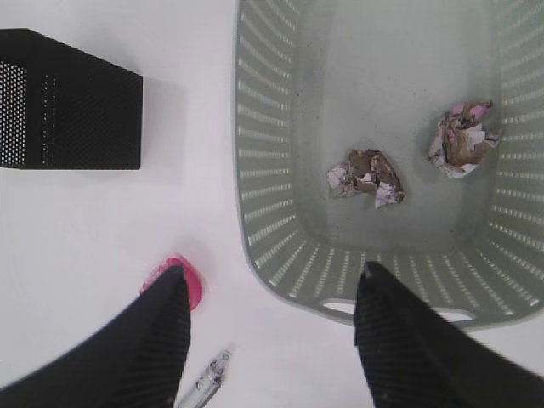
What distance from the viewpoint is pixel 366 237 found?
282 millimetres

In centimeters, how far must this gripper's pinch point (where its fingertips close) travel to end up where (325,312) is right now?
8.3

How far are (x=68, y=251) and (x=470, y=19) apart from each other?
0.34 meters

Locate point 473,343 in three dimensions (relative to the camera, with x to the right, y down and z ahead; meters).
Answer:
(0.037, 0.029, 0.078)

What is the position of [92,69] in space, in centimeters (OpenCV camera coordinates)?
(-11.3, -7.4, 26.2)

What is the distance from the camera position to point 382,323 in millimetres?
95

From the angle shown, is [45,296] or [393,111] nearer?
[393,111]

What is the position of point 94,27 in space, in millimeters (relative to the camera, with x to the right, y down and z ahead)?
(-140, -126, 329)

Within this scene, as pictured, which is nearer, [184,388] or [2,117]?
[2,117]

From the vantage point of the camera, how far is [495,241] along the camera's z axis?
0.24 m

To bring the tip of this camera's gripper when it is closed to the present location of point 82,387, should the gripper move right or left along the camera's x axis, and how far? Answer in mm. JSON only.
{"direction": "left", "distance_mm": 28}

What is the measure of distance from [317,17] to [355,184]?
0.12 metres

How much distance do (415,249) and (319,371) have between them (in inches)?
4.30

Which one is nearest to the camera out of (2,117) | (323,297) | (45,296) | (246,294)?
(323,297)

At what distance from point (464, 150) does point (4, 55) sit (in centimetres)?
26.0

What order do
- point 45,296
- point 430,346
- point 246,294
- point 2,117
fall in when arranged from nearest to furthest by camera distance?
point 430,346, point 2,117, point 246,294, point 45,296

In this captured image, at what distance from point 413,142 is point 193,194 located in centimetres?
16.1

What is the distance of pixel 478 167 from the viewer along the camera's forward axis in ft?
0.87

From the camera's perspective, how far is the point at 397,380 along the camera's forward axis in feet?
0.29

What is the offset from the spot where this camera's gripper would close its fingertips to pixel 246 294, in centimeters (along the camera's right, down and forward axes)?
(-1.9, 5.3, 18.5)

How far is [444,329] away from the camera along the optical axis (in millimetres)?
83

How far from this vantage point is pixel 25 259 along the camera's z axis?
1.152 ft

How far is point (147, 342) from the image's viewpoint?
0.08 meters

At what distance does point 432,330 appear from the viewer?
0.08m

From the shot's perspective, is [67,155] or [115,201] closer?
[67,155]

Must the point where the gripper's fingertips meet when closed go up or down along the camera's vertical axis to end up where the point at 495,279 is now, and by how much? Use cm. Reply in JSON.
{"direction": "down", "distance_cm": 2.2}
